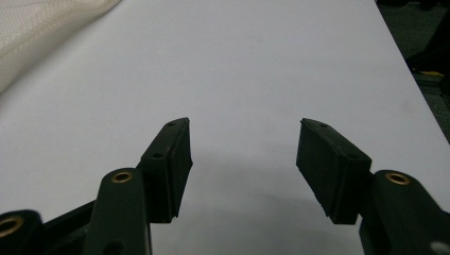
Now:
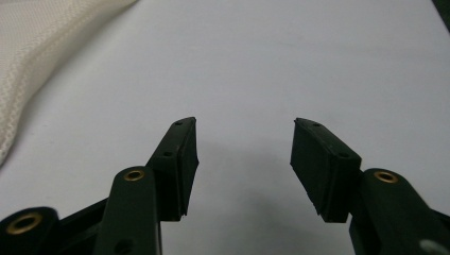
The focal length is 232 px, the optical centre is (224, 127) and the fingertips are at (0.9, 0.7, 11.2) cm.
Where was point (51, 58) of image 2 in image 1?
[14, 62]
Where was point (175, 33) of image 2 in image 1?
[144, 39]
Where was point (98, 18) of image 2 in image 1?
[66, 26]
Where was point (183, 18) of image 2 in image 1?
[153, 26]
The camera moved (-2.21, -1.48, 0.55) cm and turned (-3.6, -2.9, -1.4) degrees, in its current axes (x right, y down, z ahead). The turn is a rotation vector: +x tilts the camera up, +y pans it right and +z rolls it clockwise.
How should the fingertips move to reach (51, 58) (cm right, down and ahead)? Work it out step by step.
Match in image 1: (14, 62)
Lens distortion: small
Corrected for the turn = (14, 62) rotated by (3.6, 2.9, 1.4) degrees = (32, 44)
Shift in x = 32 - 51 = -19 px
Pixels from centre = 32 - 224 = -192 px
Depth = (focal length * move right - pixels from centre * move ahead) / shift = (232 * (-2.21) - (-192) * 0.55) / (-19) = (-512.72 - (-105.6)) / (-19) = -407.12 / (-19) = 21.4 cm
Right of the camera: about -16.2 cm
Down from the camera: about -6.4 cm
Offset = (right, down, depth) - fingertips = (-16.2, -6.4, 21.4) - (0.9, 0.7, 11.2) = (-17.1, -7.1, 10.2) cm
Between the fingers? no
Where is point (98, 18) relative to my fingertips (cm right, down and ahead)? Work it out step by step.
Match in image 1: (66, 26)
Lens distortion: small
Corrected for the turn = (66, 26) rotated by (3.6, 2.9, 1.4) degrees = (81, 8)
Shift in x = 81 - 98 = -17 px
Pixels from centre = 81 - 224 = -143 px
Depth = (focal length * move right - pixels from centre * move ahead) / shift = (232 * (-2.21) - (-143) * 0.55) / (-17) = (-512.72 - (-78.65)) / (-17) = -434.07 / (-17) = 25.5 cm
Right of the camera: about -14.1 cm
Down from the camera: about -12.1 cm
Offset = (right, down, depth) - fingertips = (-14.1, -12.1, 25.5) - (0.9, 0.7, 11.2) = (-15.0, -12.8, 14.3) cm
Between the fingers? no
